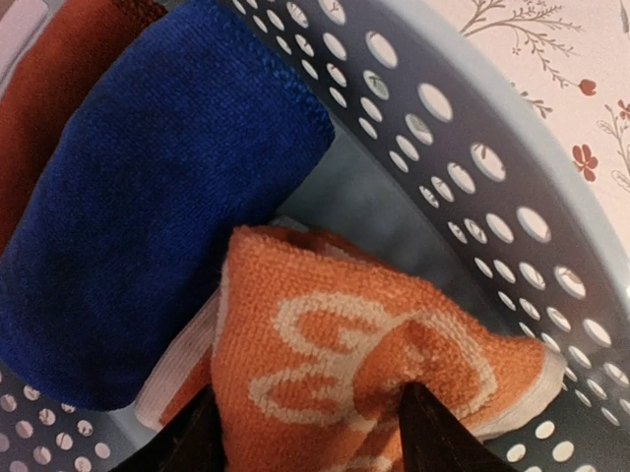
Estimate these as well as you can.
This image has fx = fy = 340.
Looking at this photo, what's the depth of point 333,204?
12.9 centimetres

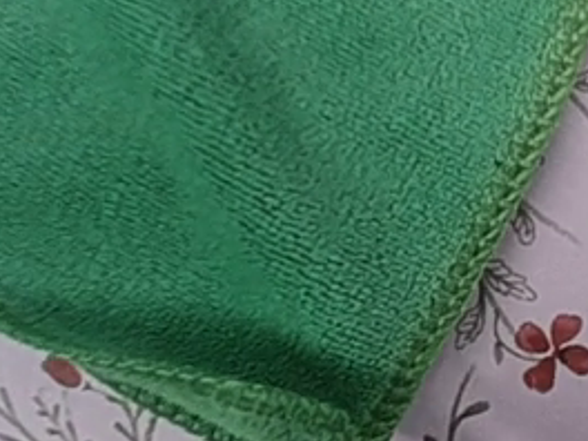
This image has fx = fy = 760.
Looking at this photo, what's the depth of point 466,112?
12.3 centimetres

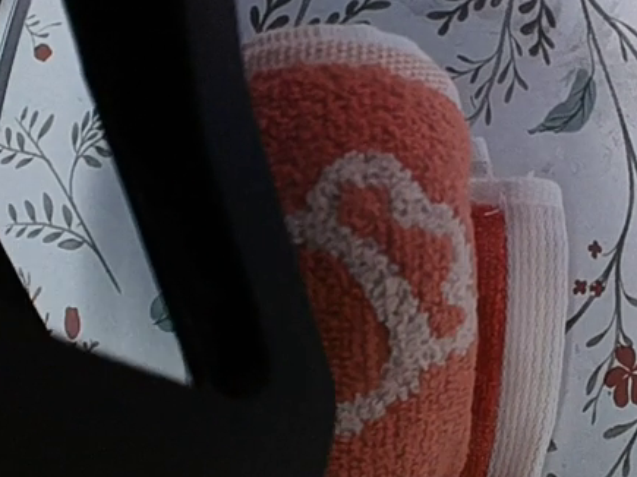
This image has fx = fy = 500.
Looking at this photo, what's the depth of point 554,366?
9.9 centimetres

